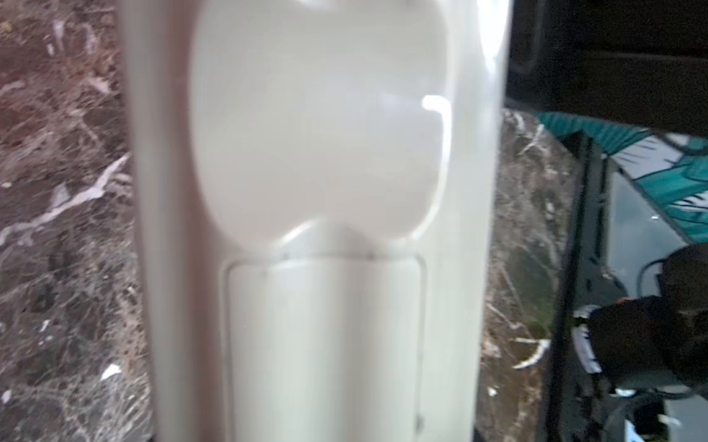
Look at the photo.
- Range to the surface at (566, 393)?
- In camera coordinates, the surface at (566, 393) has a depth of 36.3 centimeters.
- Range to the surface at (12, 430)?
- In camera coordinates, the surface at (12, 430) has a depth of 17.4 centimeters.
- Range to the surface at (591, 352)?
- In camera coordinates, the surface at (591, 352) has a depth of 38.2 centimeters.
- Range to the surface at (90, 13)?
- In camera coordinates, the surface at (90, 13) has a depth of 25.6 centimeters.
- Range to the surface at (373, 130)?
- In camera coordinates, the surface at (373, 130) has a depth of 5.0 centimeters.
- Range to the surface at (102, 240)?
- In camera coordinates, the surface at (102, 240) has a depth of 21.7 centimeters.
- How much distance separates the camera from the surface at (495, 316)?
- The distance from the camera to the surface at (495, 316) comes out to 36.6 centimeters.
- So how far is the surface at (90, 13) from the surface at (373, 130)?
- The Euclidean distance from the surface at (90, 13) to the surface at (373, 130) measures 30.1 centimeters.
